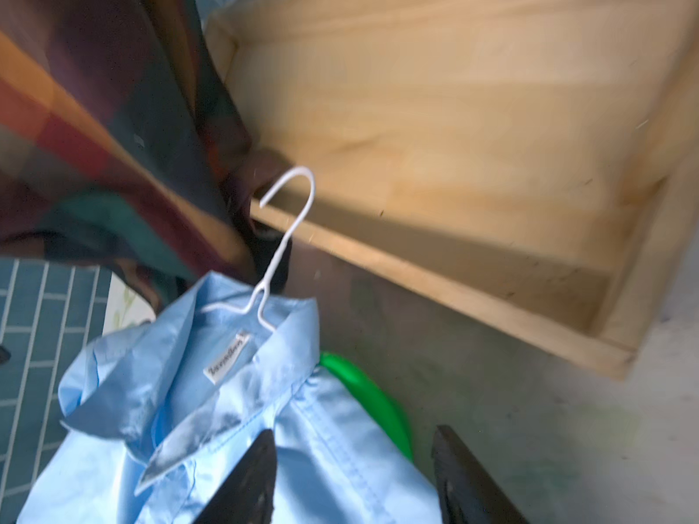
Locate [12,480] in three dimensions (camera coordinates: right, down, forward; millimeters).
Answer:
(-624, 376, 529)

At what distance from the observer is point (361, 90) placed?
1.100 ft

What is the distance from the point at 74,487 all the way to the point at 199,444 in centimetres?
13.3

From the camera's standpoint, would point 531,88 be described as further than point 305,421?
Yes

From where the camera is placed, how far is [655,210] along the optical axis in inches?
5.97

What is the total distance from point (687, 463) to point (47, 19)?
472mm

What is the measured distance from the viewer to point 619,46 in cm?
21.2

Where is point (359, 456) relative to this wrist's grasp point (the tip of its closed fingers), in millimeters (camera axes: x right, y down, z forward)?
(4, 29, 38)

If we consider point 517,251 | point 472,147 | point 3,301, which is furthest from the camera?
point 3,301

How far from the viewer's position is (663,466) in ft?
0.540

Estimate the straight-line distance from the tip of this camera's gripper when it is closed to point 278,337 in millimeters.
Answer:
93

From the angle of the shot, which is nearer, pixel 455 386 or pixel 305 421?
pixel 305 421

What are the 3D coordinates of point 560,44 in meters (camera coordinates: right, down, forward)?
(0.163, -0.157, 0.233)

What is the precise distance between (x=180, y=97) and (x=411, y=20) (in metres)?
0.236

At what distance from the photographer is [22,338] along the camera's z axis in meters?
0.553

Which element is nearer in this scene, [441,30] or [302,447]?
[302,447]

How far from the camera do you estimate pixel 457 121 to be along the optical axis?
267 mm

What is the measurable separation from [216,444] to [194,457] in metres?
0.015

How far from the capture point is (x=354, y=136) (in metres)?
0.328

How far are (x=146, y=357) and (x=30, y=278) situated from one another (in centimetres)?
58.3

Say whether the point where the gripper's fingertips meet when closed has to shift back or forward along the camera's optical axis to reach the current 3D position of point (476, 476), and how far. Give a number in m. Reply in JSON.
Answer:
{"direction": "back", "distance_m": 0.023}

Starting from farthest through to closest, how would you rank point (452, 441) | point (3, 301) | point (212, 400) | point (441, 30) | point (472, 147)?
point (3, 301) > point (441, 30) > point (472, 147) > point (212, 400) > point (452, 441)

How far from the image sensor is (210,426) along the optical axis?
0.161 metres

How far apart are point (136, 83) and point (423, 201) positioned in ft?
0.825

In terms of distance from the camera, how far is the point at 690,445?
0.528ft

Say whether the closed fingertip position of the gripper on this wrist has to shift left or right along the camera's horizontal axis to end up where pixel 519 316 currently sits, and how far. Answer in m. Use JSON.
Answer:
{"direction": "right", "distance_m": 0.099}

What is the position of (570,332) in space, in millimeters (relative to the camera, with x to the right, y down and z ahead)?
(118, 35, 157)
